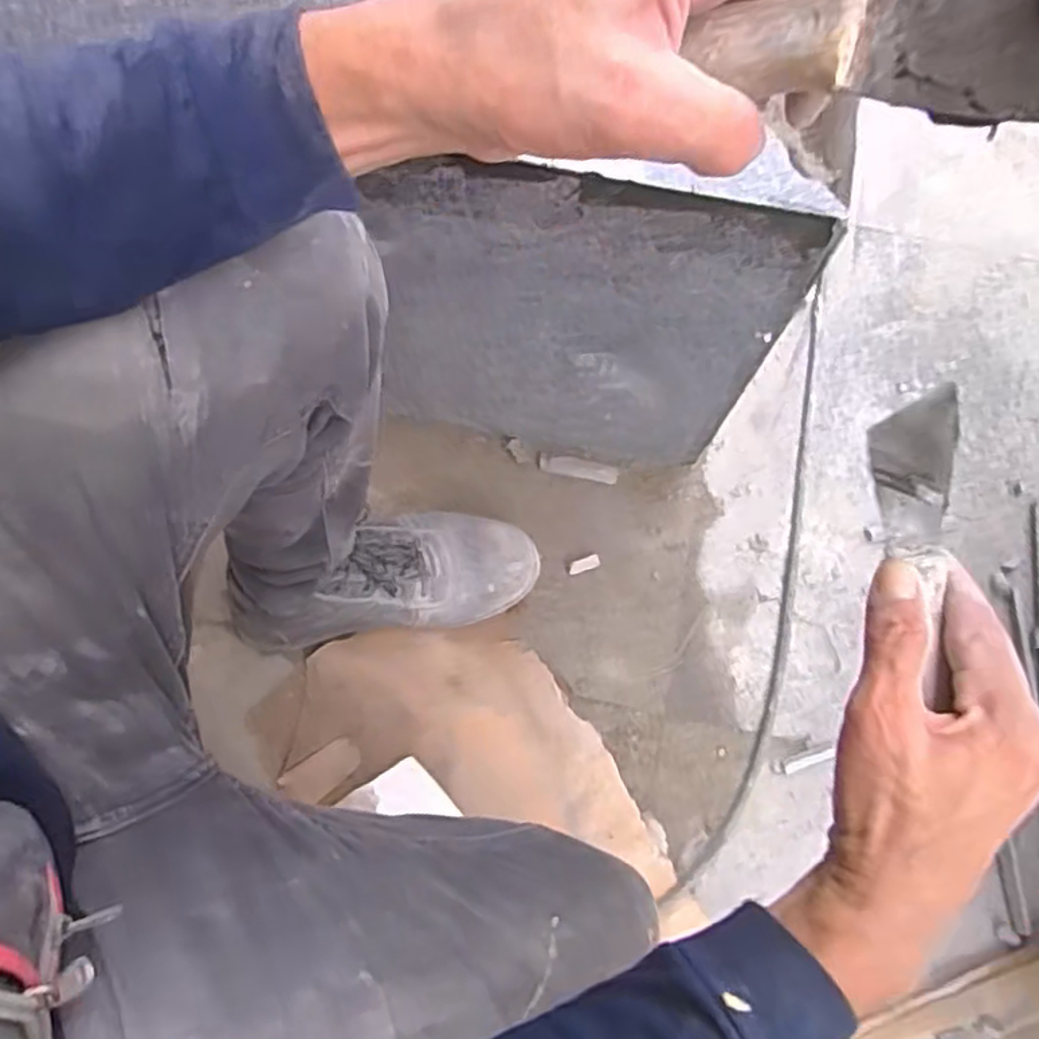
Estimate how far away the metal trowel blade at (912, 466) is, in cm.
34.7
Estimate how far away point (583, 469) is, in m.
0.84
